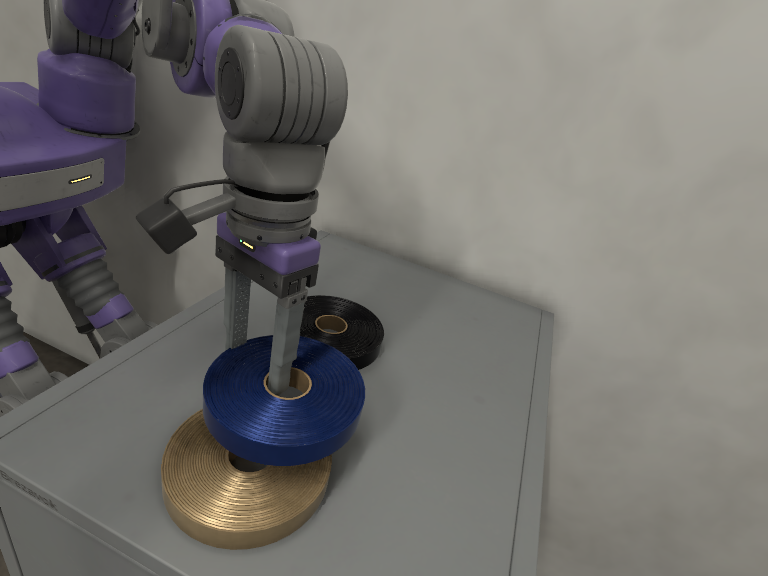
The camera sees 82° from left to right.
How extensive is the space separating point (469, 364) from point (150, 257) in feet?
2.877

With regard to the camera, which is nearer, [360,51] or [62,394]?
[62,394]

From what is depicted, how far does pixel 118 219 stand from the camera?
108.9cm

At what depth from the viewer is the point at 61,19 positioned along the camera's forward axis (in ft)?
2.252

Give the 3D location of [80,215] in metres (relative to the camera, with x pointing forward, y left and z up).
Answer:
(0.870, 0.596, 0.142)

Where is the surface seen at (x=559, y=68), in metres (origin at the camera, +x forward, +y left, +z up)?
(0.640, -0.254, 0.317)

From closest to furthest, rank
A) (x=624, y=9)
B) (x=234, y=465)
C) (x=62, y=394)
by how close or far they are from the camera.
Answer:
1. (x=234, y=465)
2. (x=62, y=394)
3. (x=624, y=9)

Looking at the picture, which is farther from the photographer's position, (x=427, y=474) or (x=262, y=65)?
(x=427, y=474)

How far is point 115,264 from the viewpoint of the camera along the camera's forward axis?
45.62 inches

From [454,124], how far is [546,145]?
0.488 feet

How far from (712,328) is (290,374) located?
67.4 cm

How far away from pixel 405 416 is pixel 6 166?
25.84 inches

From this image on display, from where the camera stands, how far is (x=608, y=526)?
3.029 feet

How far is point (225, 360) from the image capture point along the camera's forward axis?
40.1 cm

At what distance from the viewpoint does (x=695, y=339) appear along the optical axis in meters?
0.718

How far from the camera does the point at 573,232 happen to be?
72.1cm

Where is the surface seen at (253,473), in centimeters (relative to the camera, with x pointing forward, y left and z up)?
(36.7, 10.8, -15.4)

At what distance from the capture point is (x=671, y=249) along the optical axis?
2.230 ft

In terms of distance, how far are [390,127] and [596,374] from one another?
57.3 cm

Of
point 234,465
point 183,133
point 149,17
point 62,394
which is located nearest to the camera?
point 149,17

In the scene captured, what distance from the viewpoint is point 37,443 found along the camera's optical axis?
1.225ft

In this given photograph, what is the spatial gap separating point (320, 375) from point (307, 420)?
5.7 centimetres

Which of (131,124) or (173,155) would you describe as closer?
(131,124)
